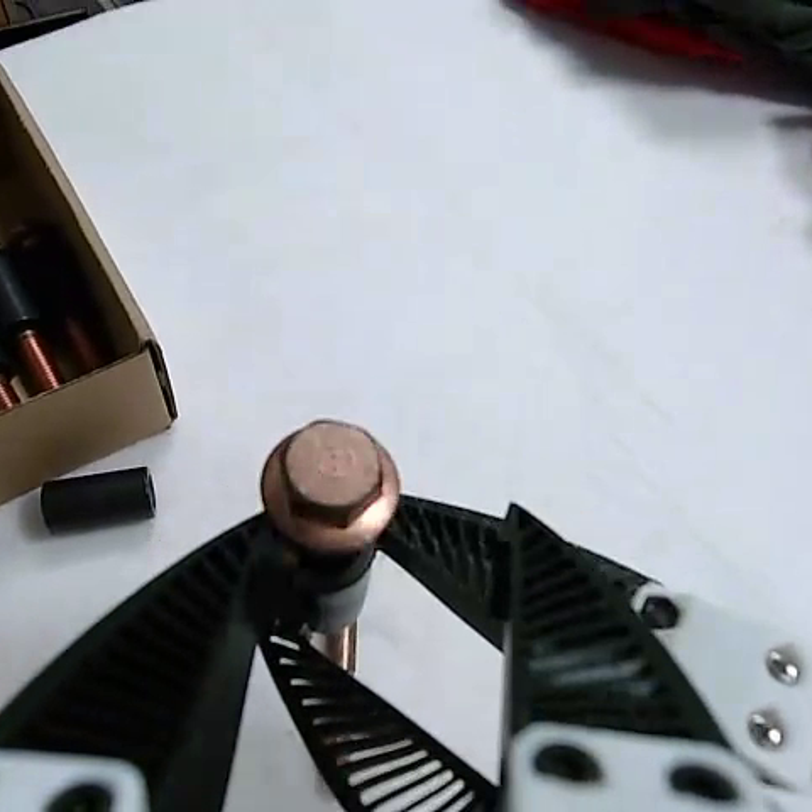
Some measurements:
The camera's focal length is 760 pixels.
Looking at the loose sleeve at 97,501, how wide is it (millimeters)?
19mm.
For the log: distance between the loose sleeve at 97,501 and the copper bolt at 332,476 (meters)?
0.170m.
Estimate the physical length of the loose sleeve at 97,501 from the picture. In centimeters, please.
3.8cm.
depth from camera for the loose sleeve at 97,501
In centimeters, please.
26.1cm.
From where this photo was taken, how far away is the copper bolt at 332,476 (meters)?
0.113m.
